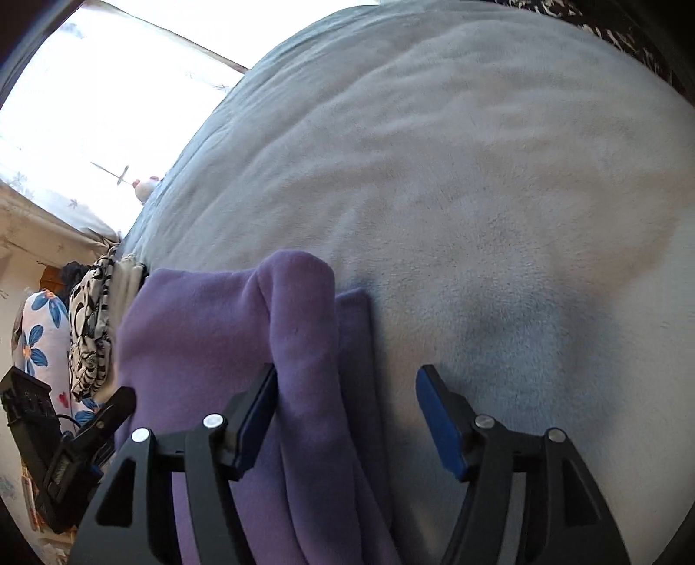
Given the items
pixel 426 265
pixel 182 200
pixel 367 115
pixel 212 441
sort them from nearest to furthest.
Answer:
pixel 212 441 < pixel 426 265 < pixel 367 115 < pixel 182 200

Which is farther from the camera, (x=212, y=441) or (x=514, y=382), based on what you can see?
(x=514, y=382)

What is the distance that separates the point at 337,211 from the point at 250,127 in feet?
1.042

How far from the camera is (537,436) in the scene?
0.063 meters

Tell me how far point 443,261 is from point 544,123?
0.128 metres

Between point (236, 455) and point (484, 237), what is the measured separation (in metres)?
0.141

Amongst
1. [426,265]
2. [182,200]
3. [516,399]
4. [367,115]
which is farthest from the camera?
[182,200]

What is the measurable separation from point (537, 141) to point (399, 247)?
0.117 metres

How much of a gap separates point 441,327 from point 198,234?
35.8cm

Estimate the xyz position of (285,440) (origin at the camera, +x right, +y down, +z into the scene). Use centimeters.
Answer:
(-2.6, 5.8, 9.6)

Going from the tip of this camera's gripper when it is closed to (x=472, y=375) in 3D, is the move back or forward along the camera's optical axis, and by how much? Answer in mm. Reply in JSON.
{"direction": "back", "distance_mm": 23}

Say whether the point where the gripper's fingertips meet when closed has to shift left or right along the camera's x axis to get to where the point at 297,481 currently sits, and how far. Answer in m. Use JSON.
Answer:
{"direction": "left", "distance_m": 0.022}

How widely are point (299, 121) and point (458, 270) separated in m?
0.276

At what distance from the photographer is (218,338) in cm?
12.6

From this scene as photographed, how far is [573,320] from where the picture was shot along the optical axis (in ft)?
0.279

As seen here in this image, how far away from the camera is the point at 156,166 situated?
0.885m

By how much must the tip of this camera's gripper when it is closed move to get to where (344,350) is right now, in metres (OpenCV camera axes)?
(-0.003, -0.009, 0.010)

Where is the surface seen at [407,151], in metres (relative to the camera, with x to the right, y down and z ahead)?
(0.042, -0.105, 0.166)

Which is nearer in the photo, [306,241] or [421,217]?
[421,217]

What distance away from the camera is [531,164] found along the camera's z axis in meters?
0.112

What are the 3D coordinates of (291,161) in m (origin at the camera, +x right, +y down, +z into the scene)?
(-0.059, -0.142, 0.245)

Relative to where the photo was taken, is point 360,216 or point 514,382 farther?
point 360,216

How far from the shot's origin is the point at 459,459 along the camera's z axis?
0.207 ft

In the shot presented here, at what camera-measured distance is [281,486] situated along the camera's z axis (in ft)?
0.311

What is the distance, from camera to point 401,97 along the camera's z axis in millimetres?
190

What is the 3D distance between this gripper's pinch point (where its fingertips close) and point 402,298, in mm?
46

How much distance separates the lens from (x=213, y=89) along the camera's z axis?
68.9 centimetres
